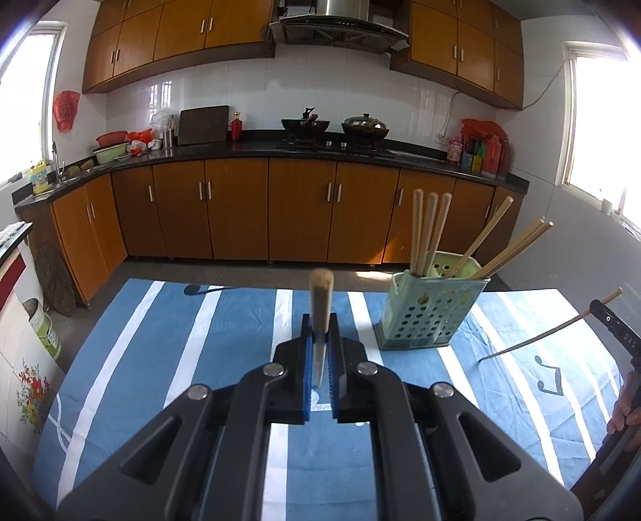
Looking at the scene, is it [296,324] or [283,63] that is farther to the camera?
[283,63]

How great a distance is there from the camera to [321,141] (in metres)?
1.51

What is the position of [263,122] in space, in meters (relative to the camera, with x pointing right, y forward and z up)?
(-0.421, 1.613, 1.046)

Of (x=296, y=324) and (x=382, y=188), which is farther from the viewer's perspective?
(x=382, y=188)

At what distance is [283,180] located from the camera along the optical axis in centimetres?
131.9

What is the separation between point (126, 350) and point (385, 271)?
5.308 ft

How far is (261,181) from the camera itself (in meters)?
1.31

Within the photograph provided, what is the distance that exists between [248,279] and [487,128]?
7.297 feet

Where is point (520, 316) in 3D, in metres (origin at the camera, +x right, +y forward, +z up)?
(0.475, 0.427, -0.129)

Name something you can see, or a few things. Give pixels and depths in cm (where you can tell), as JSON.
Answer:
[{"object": "green holder", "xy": [429, 317], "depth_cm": 31.8}, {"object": "striped tablecloth", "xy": [224, 321], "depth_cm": 36.9}, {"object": "chopstick", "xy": [321, 297]}]

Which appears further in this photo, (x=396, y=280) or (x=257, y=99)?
(x=257, y=99)

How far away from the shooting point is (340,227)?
1502mm

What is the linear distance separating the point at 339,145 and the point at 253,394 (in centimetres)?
160.9

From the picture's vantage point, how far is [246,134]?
1633 millimetres

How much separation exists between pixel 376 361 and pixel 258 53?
6.313 ft

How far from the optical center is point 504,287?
162.5 cm

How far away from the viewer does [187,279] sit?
1435 millimetres

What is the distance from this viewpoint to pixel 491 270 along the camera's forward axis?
0.27 metres
